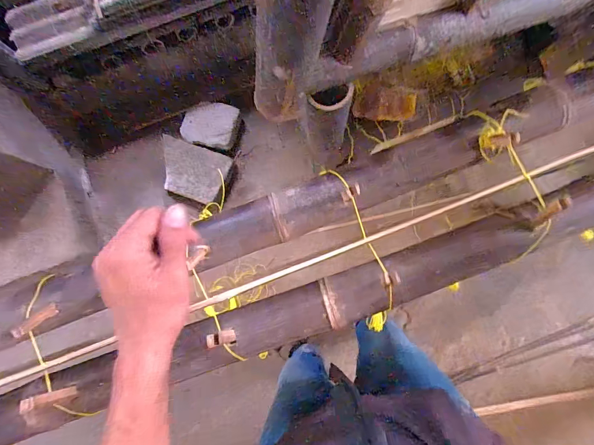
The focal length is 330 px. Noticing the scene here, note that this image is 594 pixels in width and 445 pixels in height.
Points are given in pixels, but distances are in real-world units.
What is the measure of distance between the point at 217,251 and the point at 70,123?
45.03 inches

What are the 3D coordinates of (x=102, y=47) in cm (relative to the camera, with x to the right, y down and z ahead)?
(-69.0, -62.2, 118.6)

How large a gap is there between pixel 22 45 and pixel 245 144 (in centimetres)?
73.1

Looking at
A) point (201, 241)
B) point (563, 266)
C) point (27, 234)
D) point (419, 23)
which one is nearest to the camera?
point (201, 241)

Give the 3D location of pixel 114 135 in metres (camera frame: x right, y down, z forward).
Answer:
(-0.740, -0.351, 1.352)

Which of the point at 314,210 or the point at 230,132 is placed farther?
the point at 230,132

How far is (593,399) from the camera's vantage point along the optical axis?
4.057 ft

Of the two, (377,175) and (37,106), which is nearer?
(377,175)

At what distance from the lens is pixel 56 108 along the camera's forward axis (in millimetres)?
1150

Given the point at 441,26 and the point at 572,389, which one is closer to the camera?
the point at 441,26

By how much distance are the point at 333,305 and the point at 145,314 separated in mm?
207

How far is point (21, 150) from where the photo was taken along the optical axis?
982 mm

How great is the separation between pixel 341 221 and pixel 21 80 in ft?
3.863

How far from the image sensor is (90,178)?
1298 mm

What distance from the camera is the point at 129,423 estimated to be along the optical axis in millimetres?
243

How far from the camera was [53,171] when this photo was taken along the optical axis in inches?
43.85

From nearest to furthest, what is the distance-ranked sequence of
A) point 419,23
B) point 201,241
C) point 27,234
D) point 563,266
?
point 201,241 < point 419,23 < point 27,234 < point 563,266

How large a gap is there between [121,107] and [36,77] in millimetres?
285

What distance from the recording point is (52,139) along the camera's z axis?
1.121 meters

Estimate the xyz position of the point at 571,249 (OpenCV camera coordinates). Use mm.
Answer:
(988, 99, 1201)

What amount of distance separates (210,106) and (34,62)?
0.548 meters

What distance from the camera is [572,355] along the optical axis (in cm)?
124.8

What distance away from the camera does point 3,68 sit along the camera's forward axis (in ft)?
3.200
